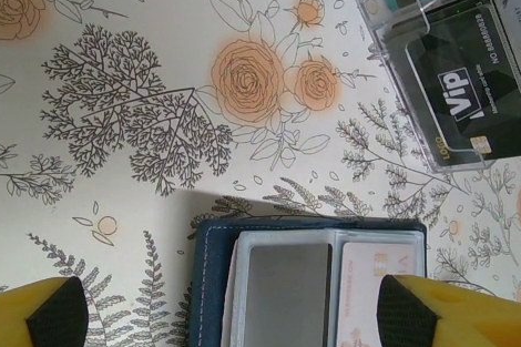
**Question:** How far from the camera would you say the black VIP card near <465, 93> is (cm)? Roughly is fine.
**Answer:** 22 centimetres

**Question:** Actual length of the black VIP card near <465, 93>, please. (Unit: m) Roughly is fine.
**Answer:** 0.08 metres

